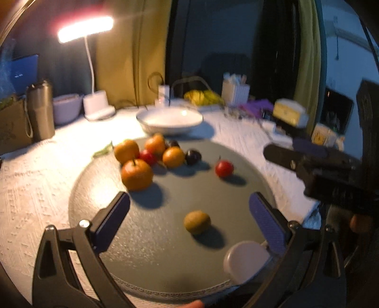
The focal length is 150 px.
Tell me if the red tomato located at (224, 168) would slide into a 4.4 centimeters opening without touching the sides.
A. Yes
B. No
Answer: A
